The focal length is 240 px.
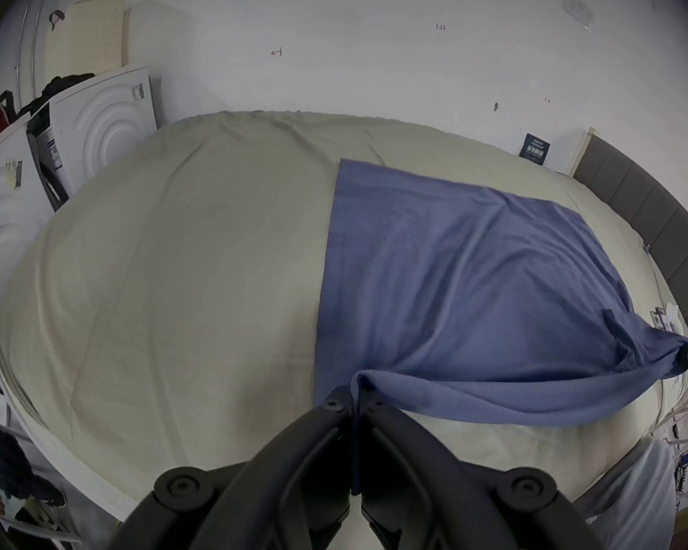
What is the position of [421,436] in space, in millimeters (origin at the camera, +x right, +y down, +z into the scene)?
(25, 52, 65)

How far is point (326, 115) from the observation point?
780 millimetres

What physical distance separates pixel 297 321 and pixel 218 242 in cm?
15.1

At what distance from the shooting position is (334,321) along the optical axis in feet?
0.72

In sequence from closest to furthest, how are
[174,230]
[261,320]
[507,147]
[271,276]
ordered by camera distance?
[261,320], [271,276], [174,230], [507,147]

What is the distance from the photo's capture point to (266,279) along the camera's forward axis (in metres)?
0.24

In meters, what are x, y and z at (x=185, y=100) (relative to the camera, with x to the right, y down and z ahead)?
(-0.784, -0.856, 0.824)

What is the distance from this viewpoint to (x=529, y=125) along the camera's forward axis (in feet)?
2.69

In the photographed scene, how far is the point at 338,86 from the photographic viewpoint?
825 millimetres

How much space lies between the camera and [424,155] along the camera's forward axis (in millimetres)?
541

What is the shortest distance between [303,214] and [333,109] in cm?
85.7

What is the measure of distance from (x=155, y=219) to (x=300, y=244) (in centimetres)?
24.9

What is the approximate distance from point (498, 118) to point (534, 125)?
0.731 feet

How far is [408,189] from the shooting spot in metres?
0.39

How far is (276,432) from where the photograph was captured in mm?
153

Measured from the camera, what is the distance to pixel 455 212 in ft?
1.15

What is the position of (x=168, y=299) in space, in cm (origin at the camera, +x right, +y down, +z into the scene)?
(-18.9, 2.5, 21.8)

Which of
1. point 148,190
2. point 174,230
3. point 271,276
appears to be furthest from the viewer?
point 148,190

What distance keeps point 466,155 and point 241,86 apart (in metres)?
0.98

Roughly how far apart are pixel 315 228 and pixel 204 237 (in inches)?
5.75

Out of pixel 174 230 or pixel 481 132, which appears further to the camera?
pixel 481 132

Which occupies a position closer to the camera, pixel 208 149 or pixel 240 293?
pixel 240 293
